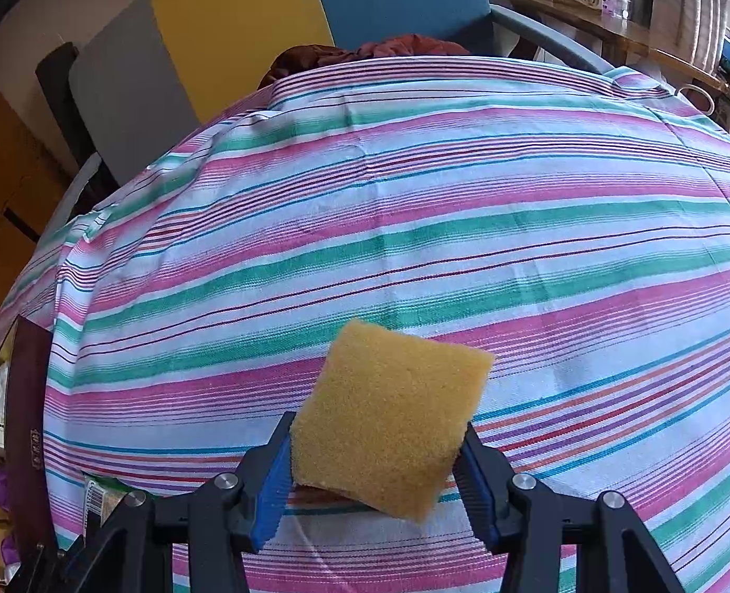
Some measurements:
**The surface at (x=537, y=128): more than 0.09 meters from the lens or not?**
yes

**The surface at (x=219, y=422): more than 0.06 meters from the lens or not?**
yes

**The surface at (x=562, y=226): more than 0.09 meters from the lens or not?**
yes

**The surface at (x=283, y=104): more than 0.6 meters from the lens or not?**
no

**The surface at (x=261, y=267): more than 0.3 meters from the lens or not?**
no

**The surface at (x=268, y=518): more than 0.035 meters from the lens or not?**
yes

